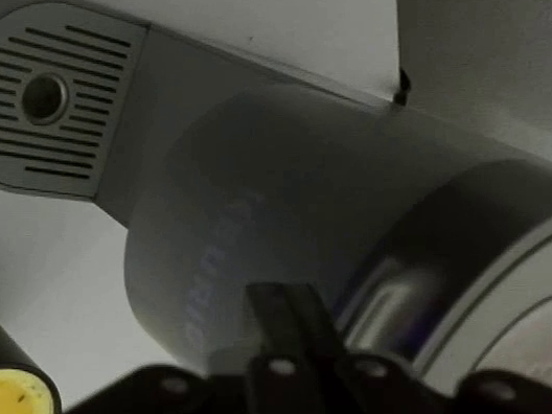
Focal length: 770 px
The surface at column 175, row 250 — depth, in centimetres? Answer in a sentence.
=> The camera sees the surface at column 175, row 250 at a depth of 24.2 cm.
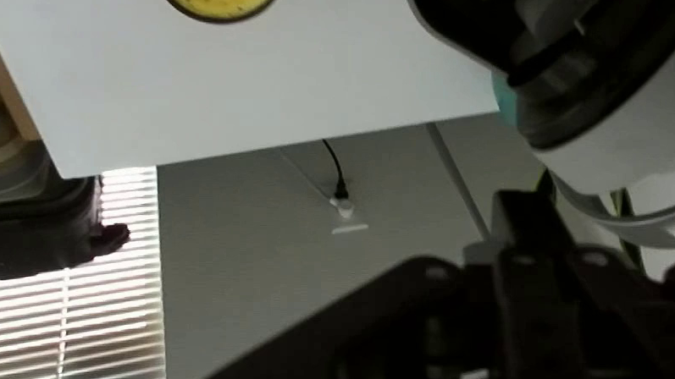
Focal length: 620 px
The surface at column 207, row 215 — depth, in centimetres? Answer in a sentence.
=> The camera sees the surface at column 207, row 215 at a depth of 122.4 cm.
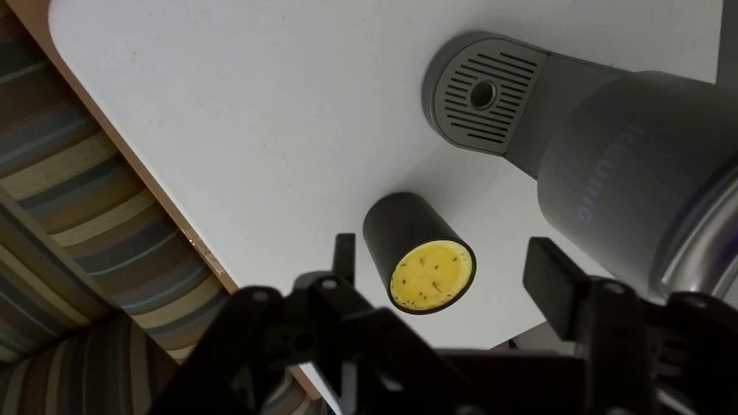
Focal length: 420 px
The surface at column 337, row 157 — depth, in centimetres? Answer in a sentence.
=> The camera sees the surface at column 337, row 157 at a depth of 43.5 cm.
